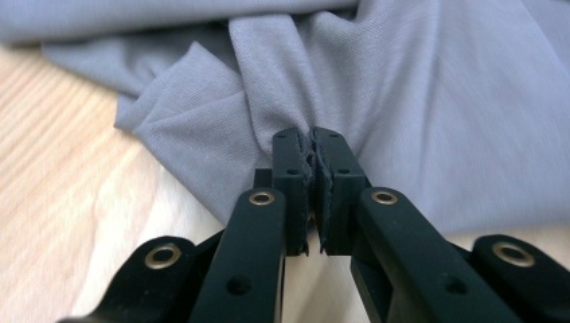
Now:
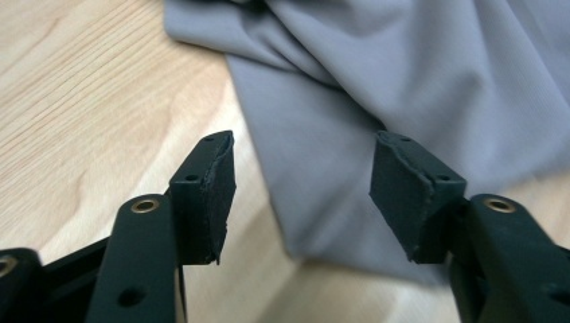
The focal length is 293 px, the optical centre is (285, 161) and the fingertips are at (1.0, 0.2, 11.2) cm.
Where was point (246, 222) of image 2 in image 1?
out of view
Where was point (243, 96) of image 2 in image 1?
[173, 172]
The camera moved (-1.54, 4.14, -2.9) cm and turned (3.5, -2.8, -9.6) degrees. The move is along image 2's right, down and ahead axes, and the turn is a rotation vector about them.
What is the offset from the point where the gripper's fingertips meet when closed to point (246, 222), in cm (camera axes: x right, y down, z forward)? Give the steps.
In image 1: out of view, so can't triangulate
Estimated depth: about 12.6 cm
Right of the camera = (x - centre x) * depth / focal length = (246 - 285) * 12.6 / 293 = -1.7 cm
Down from the camera = (y - centre y) * depth / focal length = (222 - 161) * 12.6 / 293 = 2.6 cm
Offset = (right, down, depth) - fingertips = (-1.7, 2.6, 12.6) - (1.0, 0.2, 11.2) = (-2.7, 2.4, 1.4) cm
If I closed now, would that point be between the fingertips? no
